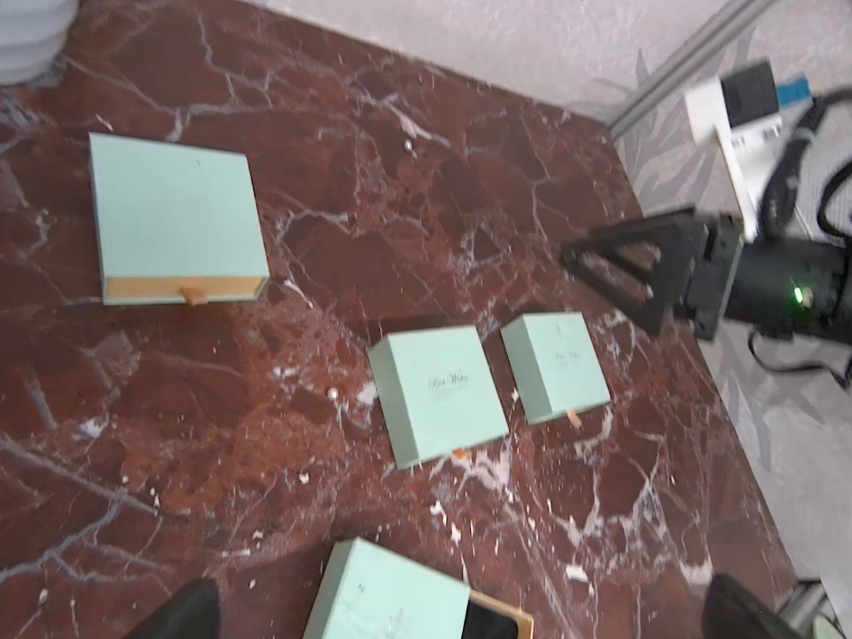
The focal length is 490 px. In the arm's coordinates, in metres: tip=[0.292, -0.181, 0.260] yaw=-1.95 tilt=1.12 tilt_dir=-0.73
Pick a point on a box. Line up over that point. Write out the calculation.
Box: at (181, 245)
Going straight down, the gripper lands at: (202, 626)
Error right in the image: about -0.068 m
Error up in the image: about 0.192 m
Image right, in the arm's axes = (cos(yaw), sin(yaw)) = (cos(-1.95), sin(-1.95)) = (-0.370, -0.929)
Image up, in the arm's axes = (-sin(yaw), cos(yaw)) = (0.929, -0.370)
Move = error right * image right + error up * image up = -0.068 * (-0.370, -0.929) + 0.192 * (0.929, -0.370) = (0.204, -0.008) m
Goal = tip + move = (0.292, -0.181) + (0.204, -0.008) = (0.496, -0.189) m
Distance to move = sqrt(0.204^2 + (-0.008)^2) = 0.204 m
Lined up already (within 0.02 m)? 0.204 >= 0.02, so no
